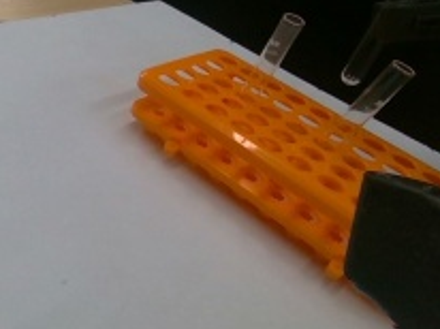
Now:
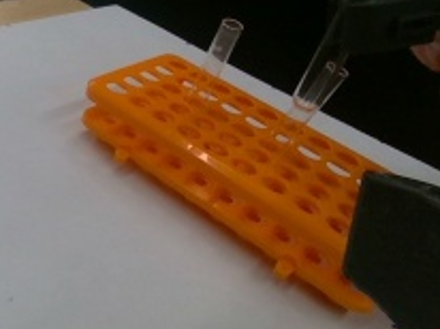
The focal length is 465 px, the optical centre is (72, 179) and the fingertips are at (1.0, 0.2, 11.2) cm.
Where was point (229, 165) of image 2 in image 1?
[284, 161]
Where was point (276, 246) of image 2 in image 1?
[329, 245]
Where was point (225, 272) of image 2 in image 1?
[274, 269]
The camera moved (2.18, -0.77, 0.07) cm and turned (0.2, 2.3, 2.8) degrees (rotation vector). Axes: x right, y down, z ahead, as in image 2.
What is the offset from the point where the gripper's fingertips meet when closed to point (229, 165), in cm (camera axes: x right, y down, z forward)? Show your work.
Match in image 1: (284, 161)
Lens distortion: small
Corrected for the turn = (284, 161) rotated by (-0.2, -2.3, -2.8) degrees = (261, 153)
Disparity in x = 261 − 229 = 32 px
Pixels from centre = 261 − 72 = 189 px
Depth = (focal length × move right − pixels from centre × move ahead) / disparity = (465 × 2.18 − 189 × 0.07) / 32 = (1013.7 − 13.23) / 32 = 1000.47 / 32 = 31.3 cm
Right of the camera = (x − centre x) × depth / focal length = (229 − 72) × 31.3 / 465 = 10.6 cm
Down from the camera = (y − centre y) × depth / focal length = (165 − 179) × 31.3 / 465 = -0.9 cm
From the fingertips = (right, down, depth) − fingertips = (10.6, -0.9, 31.3) − (1.0, 0.2, 11.2) = (9.6, -1.1, 20.1) cm
If I closed now, would that point be between the fingertips? no
